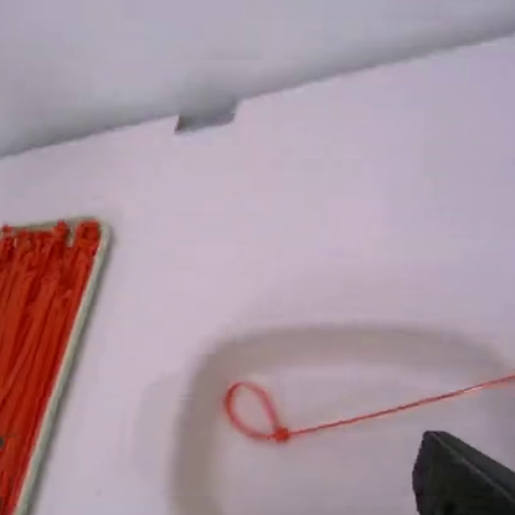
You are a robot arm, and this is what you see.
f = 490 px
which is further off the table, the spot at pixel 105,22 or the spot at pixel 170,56 It's the spot at pixel 105,22.
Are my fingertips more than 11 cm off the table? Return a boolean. True
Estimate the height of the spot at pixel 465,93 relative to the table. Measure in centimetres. It's 0.0 cm up.
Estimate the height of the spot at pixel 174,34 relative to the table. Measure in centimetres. Its height is 7.4 cm.
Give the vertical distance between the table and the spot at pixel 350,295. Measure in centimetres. Its height is 0.0 cm.
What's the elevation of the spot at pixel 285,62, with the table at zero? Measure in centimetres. It's 1.6 cm up.
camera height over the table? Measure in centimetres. The camera is at 30.1 cm.
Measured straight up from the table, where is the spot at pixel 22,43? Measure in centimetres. It's 11.3 cm up.
